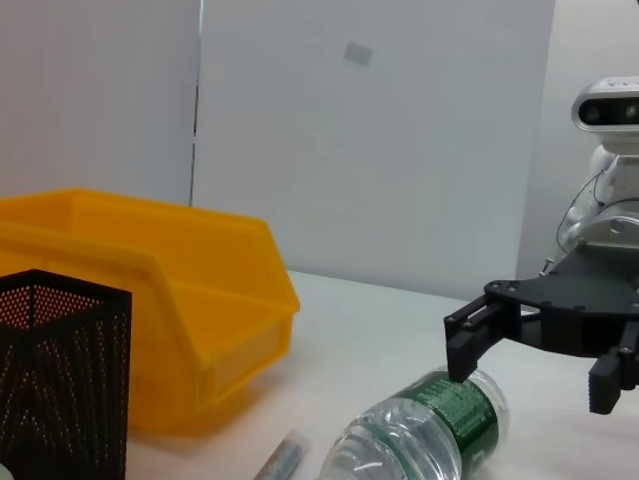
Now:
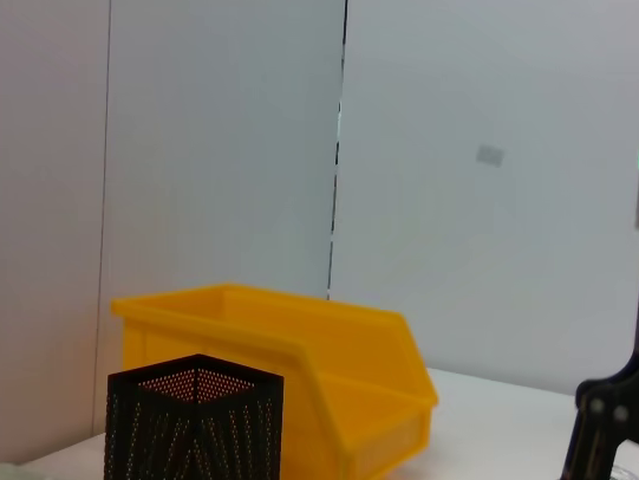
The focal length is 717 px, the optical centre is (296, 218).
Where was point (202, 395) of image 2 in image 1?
[40, 314]
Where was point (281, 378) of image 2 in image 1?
[129, 294]
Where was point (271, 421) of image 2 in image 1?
[118, 340]
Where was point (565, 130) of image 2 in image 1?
[430, 31]
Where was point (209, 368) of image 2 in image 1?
[47, 284]
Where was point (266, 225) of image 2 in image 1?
[120, 125]
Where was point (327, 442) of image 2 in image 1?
[183, 357]
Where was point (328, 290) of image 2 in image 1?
[191, 195]
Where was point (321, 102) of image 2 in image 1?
out of view
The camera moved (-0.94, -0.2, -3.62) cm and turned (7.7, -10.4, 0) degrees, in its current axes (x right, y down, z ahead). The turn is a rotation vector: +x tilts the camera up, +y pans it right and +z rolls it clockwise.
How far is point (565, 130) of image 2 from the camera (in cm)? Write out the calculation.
Same point in image 1: (430, 31)
Lens distortion: small
Corrected for the turn = (430, 31) rotated by (-7.7, 10.4, 0) degrees = (566, 124)
Disparity in y = 124 − 130 = -6 px, too small to triangulate
Depth ≈ 82.1 cm
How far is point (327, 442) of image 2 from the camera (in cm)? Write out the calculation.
Same point in image 1: (183, 357)
Lens distortion: small
Corrected for the turn = (183, 357) rotated by (-7.7, 10.4, 0) degrees = (313, 458)
Disparity in y = 458 − 442 = 16 px
Pixels from centre = 458 − 218 = 240 px
Depth = (focal length × move down − pixels from centre × move ahead) / disparity = (717 × (-0.2) − 240 × (-3.62)) / 16 = (-143.4 − (-868.8)) / 16 = 725.4 / 16 = 45.3 cm
